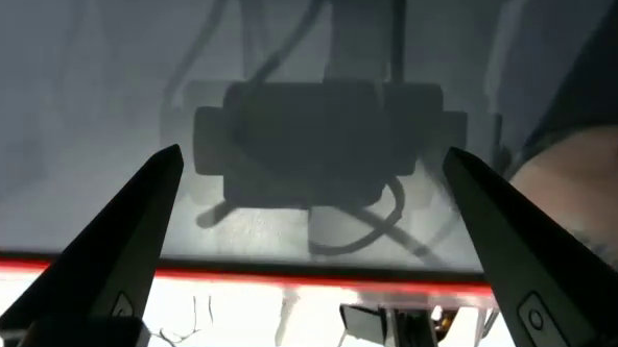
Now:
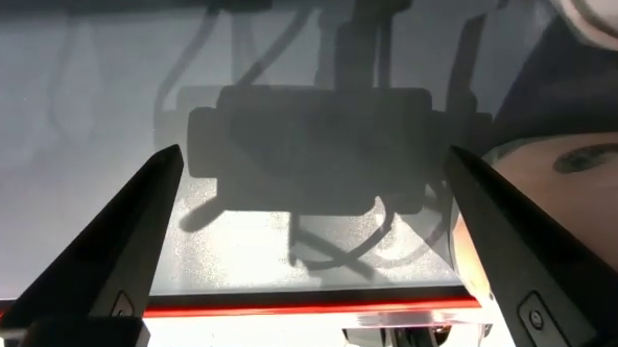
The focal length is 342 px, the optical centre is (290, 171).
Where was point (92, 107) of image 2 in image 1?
[213, 59]
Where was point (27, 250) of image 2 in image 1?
hidden
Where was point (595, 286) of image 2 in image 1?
on the gripper
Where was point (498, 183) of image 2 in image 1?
on the gripper
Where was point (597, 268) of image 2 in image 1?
on the gripper
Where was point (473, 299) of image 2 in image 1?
hidden
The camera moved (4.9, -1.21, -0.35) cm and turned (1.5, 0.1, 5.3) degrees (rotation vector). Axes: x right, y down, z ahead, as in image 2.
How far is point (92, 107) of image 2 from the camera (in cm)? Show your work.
In image 1: (213, 59)
Lens distortion: small
Corrected for the turn = (213, 59) rotated by (-1.5, -0.1, -5.3) degrees = (203, 76)
Disparity in x = 203 − 92 = 111 px
Pixels from centre = 203 − 290 = -87 px
Depth = (focal length × move right − pixels from centre × move ahead) / disparity = (342 × 4.9 − (-87) × (-0.35)) / 111 = (1675.8 − 30.45) / 111 = 1645.35 / 111 = 14.8 cm
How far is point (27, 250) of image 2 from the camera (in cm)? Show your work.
In image 1: hidden, so can't triangulate
Estimated depth ≈ 15.7 cm
